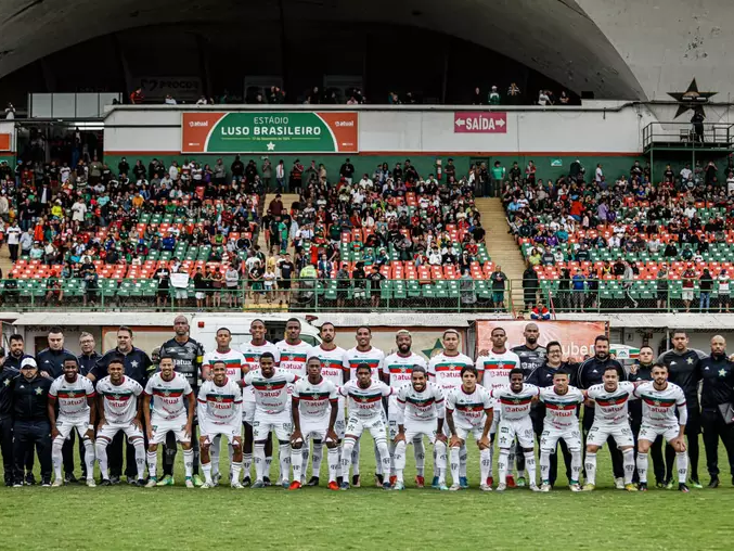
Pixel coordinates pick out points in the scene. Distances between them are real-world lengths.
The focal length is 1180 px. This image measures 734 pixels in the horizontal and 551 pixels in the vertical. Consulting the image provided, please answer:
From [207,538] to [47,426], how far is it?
4.96 metres

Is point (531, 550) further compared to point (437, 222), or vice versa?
point (437, 222)

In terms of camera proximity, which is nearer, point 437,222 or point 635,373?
point 635,373

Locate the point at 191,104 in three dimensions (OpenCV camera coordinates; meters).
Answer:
(-7.30, -7.10, 48.98)

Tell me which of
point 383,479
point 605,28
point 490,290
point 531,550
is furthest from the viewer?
point 605,28

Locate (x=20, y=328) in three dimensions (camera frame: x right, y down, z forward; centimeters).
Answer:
(-1028, 156, 3484)

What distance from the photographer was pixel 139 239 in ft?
134

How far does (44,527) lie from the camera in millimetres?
12431

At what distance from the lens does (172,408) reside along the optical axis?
15.9 m

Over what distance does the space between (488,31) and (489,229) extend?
1250cm

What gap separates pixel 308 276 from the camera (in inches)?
1445

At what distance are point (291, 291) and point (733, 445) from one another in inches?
821

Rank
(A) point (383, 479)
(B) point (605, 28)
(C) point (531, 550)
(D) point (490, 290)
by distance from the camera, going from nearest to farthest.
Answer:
(C) point (531, 550) < (A) point (383, 479) < (D) point (490, 290) < (B) point (605, 28)

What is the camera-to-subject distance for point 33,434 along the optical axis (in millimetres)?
15890

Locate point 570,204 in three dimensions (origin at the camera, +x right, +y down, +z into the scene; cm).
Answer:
(763, -266, 4435)

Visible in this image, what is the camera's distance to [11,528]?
12394mm

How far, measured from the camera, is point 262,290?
115ft

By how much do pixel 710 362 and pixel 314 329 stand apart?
16325 mm

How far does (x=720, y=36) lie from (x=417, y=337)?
21.1 m

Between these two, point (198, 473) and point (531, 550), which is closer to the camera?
point (531, 550)

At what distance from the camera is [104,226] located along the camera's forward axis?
4232 centimetres

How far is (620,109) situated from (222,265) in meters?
20.0

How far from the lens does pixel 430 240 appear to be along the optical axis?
40322 millimetres
